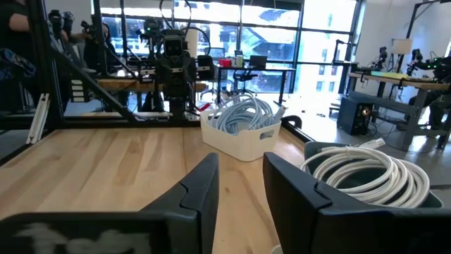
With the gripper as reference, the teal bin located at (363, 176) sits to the right.
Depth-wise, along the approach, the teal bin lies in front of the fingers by 25.7 centimeters.
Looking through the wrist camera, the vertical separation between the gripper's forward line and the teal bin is 17.2 centimeters down.
